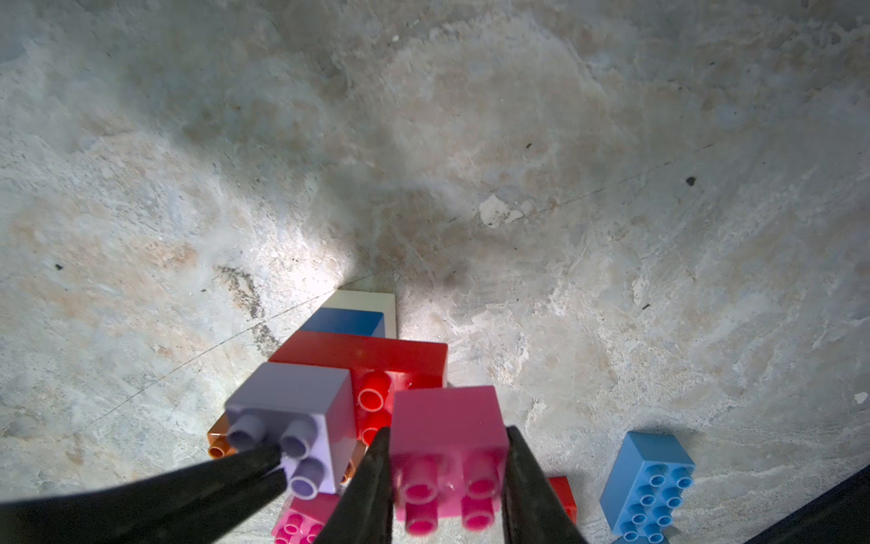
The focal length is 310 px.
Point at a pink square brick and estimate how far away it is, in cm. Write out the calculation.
Position in the image: (448, 435)
Opposite edges: (391, 463), (505, 458)
Size in pixels = √((505 − 391)² + (463 − 458)²) = 114 px
Actual size ≈ 2.9 cm
Depth = focal length × actual size ÷ size in pixels = 310 × 2.9 ÷ 114 = 7.9 cm
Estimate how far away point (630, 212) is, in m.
0.145
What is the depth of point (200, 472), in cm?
7.5
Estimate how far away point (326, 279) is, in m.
0.158
